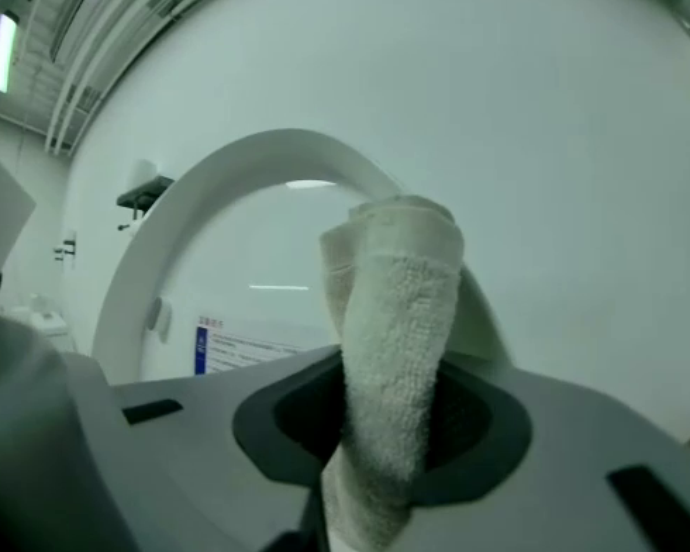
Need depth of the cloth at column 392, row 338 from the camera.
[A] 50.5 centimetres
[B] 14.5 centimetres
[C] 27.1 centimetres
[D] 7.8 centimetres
D
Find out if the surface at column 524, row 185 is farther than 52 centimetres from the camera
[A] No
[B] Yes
A
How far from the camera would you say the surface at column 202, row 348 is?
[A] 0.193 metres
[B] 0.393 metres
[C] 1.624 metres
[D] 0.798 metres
A
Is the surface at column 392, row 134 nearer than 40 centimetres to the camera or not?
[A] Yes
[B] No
A
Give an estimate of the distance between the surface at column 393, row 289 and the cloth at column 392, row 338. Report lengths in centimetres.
1.9 centimetres
